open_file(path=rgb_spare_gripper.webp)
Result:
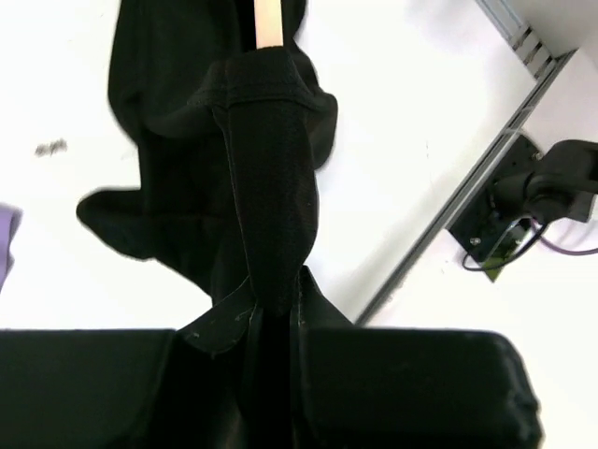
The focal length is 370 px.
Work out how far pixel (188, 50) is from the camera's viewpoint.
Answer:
393 millimeters.
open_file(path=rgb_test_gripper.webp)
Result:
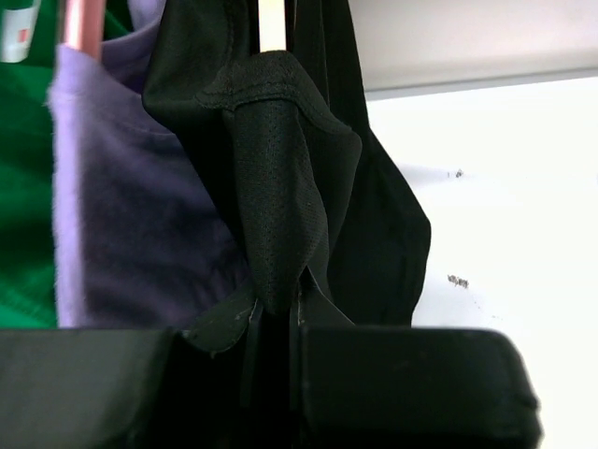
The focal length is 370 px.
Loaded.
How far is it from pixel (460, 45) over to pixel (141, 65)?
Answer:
490 millimeters.
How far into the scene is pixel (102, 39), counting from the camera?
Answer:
182 millimeters.
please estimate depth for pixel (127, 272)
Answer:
189 millimeters.
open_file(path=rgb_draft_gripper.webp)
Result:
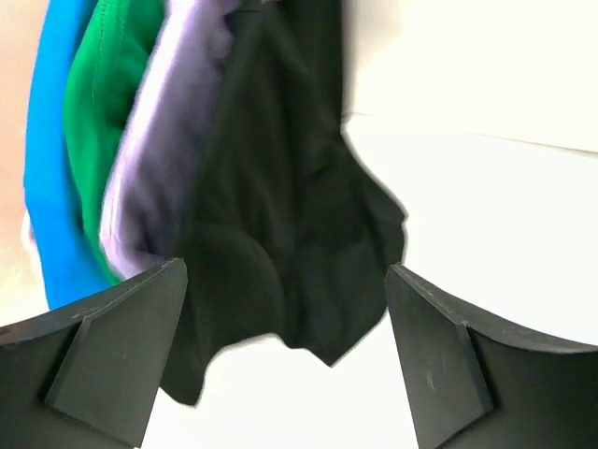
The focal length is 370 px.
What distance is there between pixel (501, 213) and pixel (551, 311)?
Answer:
187 millimeters.
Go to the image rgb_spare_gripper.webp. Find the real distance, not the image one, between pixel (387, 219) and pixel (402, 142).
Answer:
106 millimeters.
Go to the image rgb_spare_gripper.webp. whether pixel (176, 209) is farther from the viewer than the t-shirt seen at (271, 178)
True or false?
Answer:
True.
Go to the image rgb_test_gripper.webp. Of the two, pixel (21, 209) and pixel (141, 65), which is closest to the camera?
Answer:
Pixel (21, 209).
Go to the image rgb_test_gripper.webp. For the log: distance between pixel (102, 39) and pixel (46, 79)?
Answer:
37 millimeters.
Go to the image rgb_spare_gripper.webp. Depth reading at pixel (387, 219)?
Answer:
484 millimeters.
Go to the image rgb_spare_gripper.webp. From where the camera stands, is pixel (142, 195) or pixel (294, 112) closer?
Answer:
Pixel (294, 112).
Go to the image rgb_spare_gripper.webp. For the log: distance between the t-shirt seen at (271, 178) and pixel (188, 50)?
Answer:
364 millimeters.
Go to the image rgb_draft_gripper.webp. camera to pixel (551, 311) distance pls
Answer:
620 millimeters.
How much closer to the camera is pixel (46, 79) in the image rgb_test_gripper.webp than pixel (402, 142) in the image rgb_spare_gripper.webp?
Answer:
306 millimeters.
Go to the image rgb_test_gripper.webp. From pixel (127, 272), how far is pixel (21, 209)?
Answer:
54 millimeters.
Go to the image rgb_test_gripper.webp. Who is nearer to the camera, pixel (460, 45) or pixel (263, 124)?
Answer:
Pixel (263, 124).
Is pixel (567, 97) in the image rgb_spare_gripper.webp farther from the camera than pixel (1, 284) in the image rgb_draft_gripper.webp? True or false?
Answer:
True.
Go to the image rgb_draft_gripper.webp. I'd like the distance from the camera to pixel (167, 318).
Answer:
132 millimeters.
